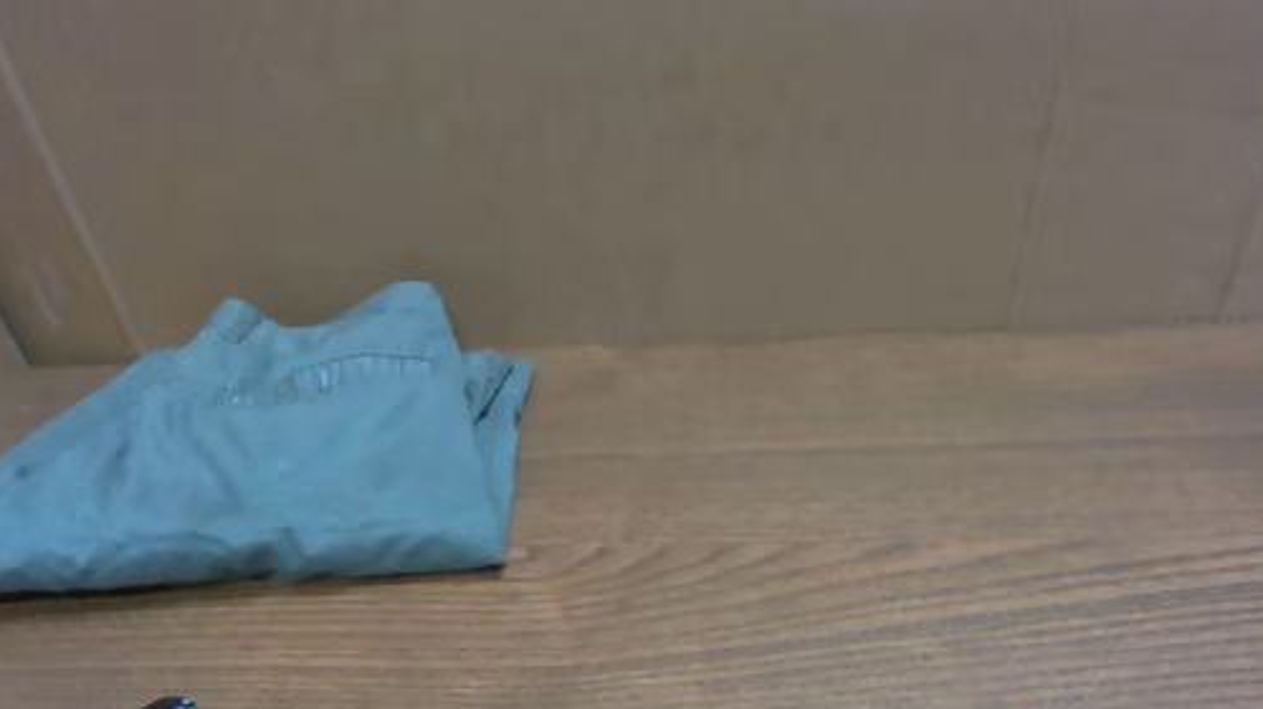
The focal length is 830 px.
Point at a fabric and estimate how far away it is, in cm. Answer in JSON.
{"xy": [289, 454], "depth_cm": 43.7}
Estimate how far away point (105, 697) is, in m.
0.34
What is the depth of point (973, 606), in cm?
34.8
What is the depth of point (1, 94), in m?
0.54
